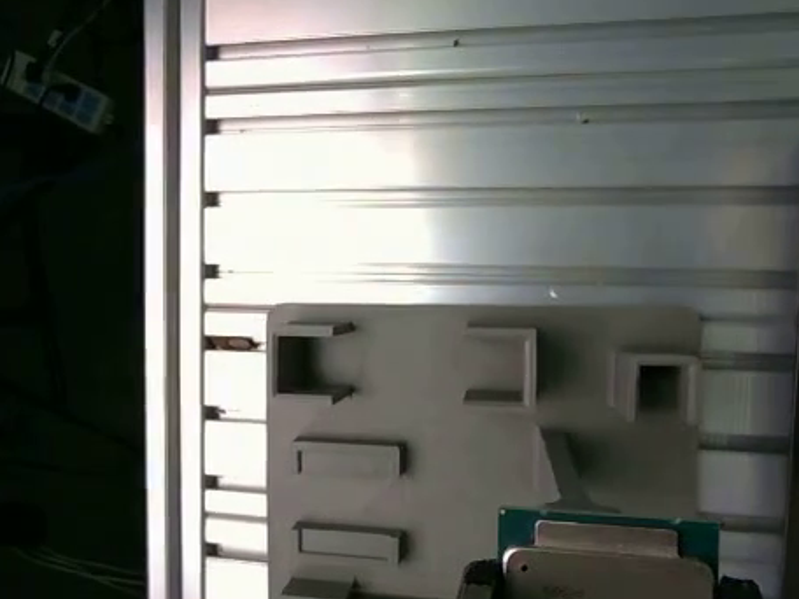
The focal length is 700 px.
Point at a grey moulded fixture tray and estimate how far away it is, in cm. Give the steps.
Position in the image: (421, 417)
Endpoints: (268, 470), (696, 470)
Span in pixels = 696 - 268 = 428 px
True span ~ 21.7 cm
Distance from the camera = focal length * true span / span in pixels = 700 * 21.7 / 428 = 35.5 cm
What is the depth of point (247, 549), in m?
0.396
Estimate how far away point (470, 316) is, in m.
0.351
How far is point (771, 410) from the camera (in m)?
0.328
